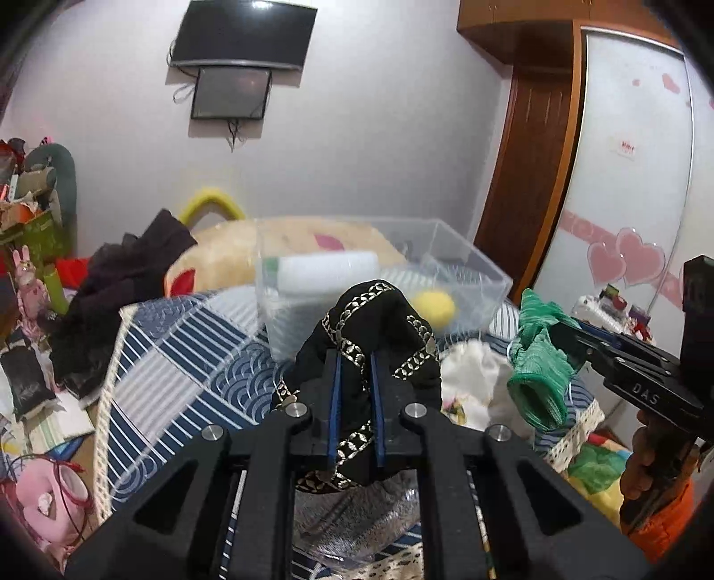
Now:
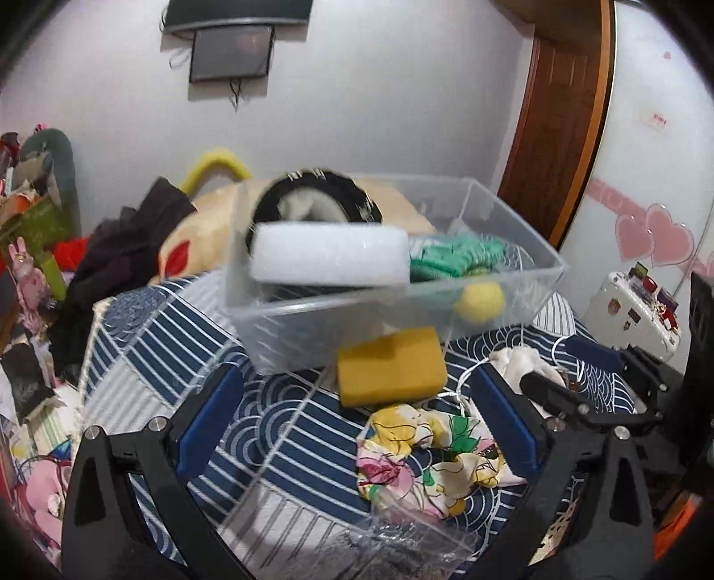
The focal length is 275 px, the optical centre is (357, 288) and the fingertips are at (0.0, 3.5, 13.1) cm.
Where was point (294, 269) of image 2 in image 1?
[305, 283]
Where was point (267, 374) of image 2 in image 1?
[279, 360]
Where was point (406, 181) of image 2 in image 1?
[385, 223]
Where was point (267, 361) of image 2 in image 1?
[278, 351]
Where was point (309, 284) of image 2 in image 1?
[314, 290]
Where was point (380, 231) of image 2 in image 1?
[360, 254]
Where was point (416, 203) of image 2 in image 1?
[397, 244]
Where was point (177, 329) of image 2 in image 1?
[205, 328]
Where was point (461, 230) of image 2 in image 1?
[430, 261]
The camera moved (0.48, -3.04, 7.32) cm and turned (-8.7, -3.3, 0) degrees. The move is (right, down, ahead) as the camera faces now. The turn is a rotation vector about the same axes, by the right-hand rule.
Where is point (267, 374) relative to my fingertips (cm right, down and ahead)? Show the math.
In image 1: (279, 360)
Lens distortion: small
Corrected for the turn = (279, 360) rotated by (8.7, 3.3, 0) degrees = (298, 316)
Disparity in y = 316 - 374 = -58 px
Pixels from centre = 316 - 288 = 28 px
Depth = (focal length * move down - pixels from centre * move ahead) / disparity = (275 * (-3.04) - 28 * 7.32) / (-58) = (-836 - 204.96) / (-58) = -1040.96 / (-58) = 17.9 cm
Right of the camera ~ -6.3 cm
Down from the camera ~ 6.0 cm
Offset = (right, down, depth) - fingertips = (-6.3, 6.0, 17.9) - (0.0, 3.5, 13.1) = (-6.3, 2.5, 4.8) cm
If I closed now, would that point be between the fingertips? no
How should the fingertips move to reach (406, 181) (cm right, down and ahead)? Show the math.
In image 1: (385, 223)
Lens distortion: small
Corrected for the turn = (385, 223) rotated by (8.7, 3.3, 0) degrees = (403, 176)
Disparity in y = 176 - 181 = -5 px, too small to triangulate
Estimated depth ~ 26.7 cm
Right of the camera ~ 5.1 cm
Down from the camera ~ -11.1 cm
Offset = (right, down, depth) - fingertips = (5.1, -11.1, 26.7) - (0.0, 3.5, 13.1) = (5.1, -14.6, 13.6) cm
If I closed now, would that point be between the fingertips? no
